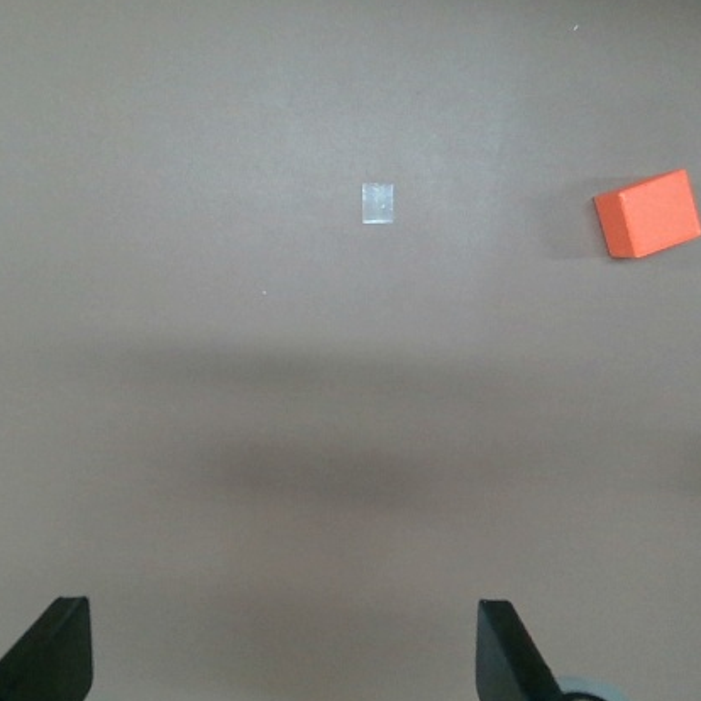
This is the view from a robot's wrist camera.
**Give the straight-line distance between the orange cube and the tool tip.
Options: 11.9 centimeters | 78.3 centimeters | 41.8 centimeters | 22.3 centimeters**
41.8 centimeters

